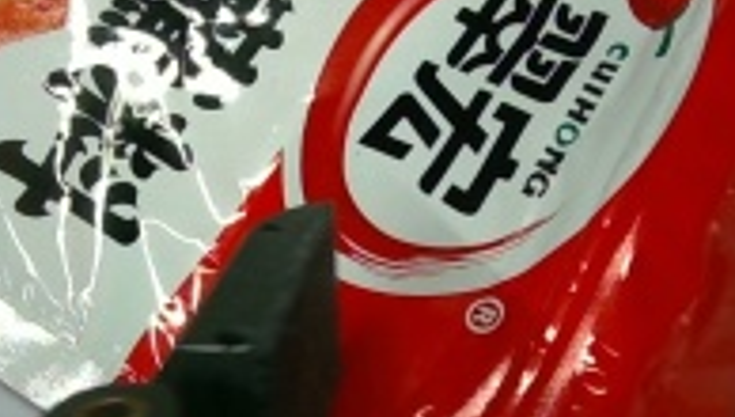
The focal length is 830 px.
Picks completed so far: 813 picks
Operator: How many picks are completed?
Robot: 813 picks
Operator: What is the Euclidean distance between the red seasoning packet @ 486,138 and pixel 43,183 (mm)? Format: JSON
Robot: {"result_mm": 72}
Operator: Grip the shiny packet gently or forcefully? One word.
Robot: Gently
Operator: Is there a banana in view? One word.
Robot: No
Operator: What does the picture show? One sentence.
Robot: A close-up of a shiny red and white plastic packet with black Chinese characters and the word CUIHONG, with a dark gripper finger in front of it.
